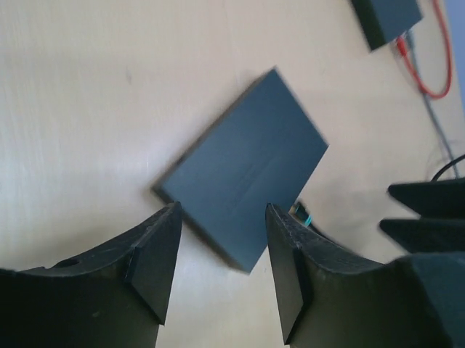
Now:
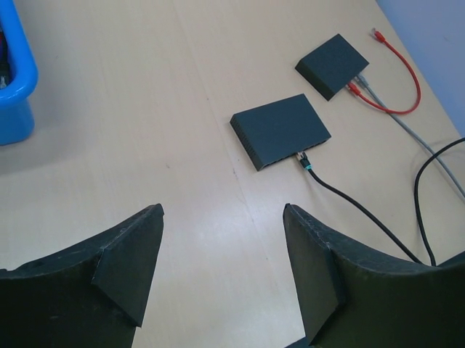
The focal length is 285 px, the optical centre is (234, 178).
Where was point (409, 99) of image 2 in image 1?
[440, 81]
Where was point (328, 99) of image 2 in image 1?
[372, 49]
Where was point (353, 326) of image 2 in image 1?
on the gripper
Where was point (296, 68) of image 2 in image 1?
out of view
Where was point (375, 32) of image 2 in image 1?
out of view
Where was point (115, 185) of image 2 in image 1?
[2, 82]
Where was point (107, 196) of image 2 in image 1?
out of view
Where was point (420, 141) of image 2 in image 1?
[441, 136]
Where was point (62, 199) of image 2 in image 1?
out of view
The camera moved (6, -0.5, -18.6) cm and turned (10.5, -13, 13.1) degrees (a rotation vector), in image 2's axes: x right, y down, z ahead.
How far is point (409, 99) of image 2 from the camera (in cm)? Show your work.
In image 1: (440, 81)
Lens distortion: small
Corrected for the turn = (440, 81) rotated by (-10.5, 13, -13.1) degrees = (512, 65)
Shift in x = 512 − 409 = 103 px
Pixels from centre = 512 − 234 = 278 px
Depth = (focal length × move right − pixels from centre × move ahead) ÷ shift = (285 × 6 − 278 × (-18.6)) ÷ 103 = (1710 − (-5170.8)) ÷ 103 = 6880.8 ÷ 103 = 66.8 cm
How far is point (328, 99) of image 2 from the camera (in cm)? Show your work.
In image 1: (372, 49)
Lens distortion: small
Corrected for the turn = (372, 49) rotated by (-10.5, 13, -13.1) degrees = (416, 59)
Shift in x = 416 − 328 = 88 px
Pixels from centre = 416 − 234 = 182 px
Depth = (focal length × move right − pixels from centre × move ahead) ÷ shift = (285 × 6 − 182 × (-18.6)) ÷ 88 = (1710 − (-3385.2)) ÷ 88 = 5095.2 ÷ 88 = 57.9 cm
